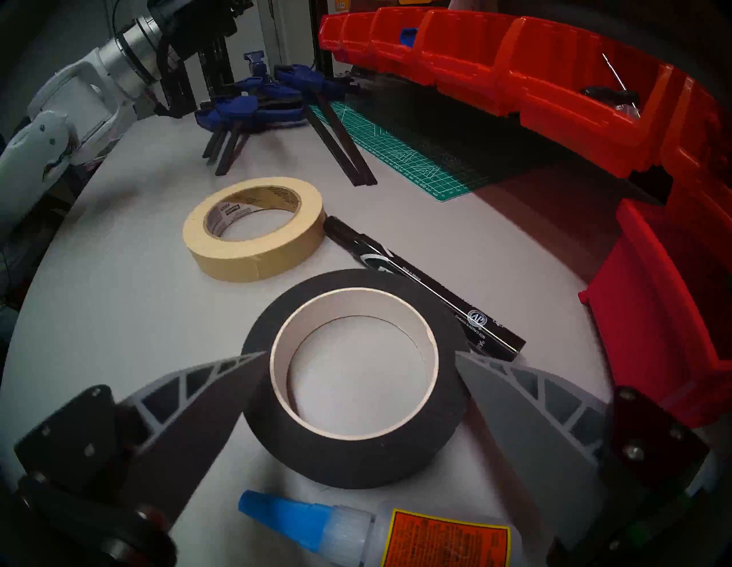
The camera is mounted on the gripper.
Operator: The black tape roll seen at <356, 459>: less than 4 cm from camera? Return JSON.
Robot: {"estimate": false}
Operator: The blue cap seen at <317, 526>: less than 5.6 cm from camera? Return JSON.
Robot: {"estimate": false}
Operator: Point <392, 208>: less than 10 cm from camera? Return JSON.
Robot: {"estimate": false}
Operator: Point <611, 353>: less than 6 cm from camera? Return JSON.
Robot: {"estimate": false}
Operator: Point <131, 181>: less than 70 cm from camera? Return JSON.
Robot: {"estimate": true}
